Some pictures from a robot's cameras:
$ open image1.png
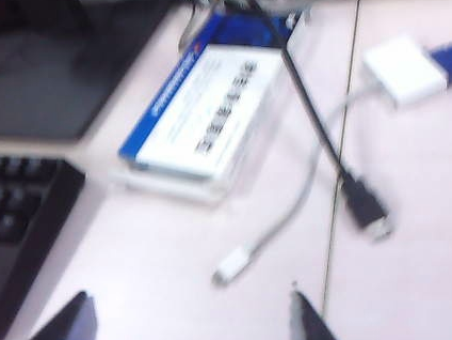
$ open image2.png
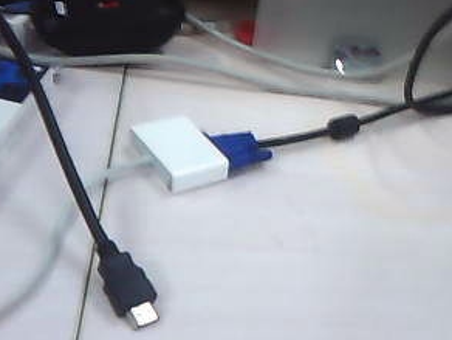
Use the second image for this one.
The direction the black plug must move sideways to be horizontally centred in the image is right.
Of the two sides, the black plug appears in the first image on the right.
